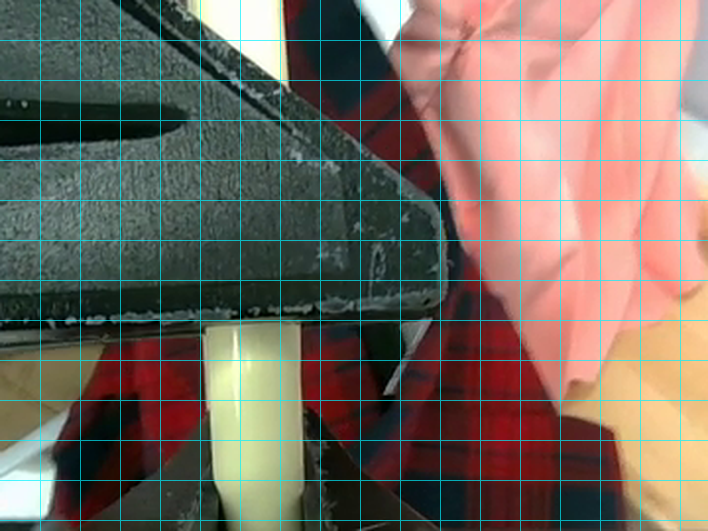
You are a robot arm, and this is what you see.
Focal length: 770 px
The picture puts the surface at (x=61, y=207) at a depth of 85 mm.
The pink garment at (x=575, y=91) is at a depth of 441 mm.
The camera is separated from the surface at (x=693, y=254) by 570 mm.
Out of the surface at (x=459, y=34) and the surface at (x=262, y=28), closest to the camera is the surface at (x=262, y=28).
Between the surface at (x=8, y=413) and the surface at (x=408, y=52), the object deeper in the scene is the surface at (x=8, y=413).
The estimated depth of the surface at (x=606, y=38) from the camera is 433 mm.
